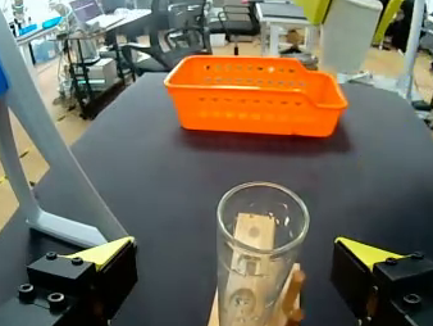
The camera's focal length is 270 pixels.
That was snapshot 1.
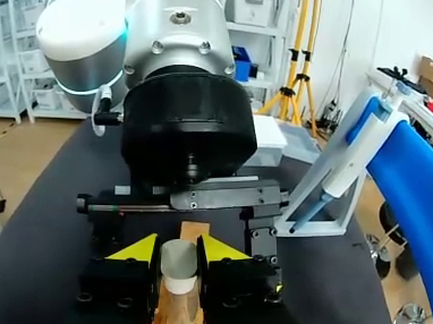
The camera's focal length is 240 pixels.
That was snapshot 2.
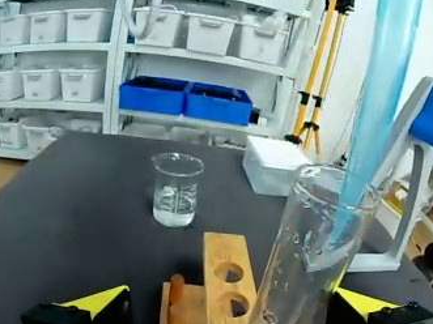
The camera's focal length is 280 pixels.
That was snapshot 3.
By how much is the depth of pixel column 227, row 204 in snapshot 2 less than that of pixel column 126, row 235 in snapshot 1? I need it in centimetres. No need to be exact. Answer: 13 centimetres
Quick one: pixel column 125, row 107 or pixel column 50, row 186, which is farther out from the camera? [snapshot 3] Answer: pixel column 125, row 107
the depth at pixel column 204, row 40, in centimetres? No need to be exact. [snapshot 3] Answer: 153 centimetres
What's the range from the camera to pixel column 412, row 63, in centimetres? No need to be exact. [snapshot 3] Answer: 215 centimetres
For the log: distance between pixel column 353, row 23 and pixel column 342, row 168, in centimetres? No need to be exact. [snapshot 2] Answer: 252 centimetres
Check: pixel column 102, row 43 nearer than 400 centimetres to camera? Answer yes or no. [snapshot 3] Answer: yes
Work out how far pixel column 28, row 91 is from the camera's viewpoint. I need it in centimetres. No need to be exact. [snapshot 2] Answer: 181 centimetres
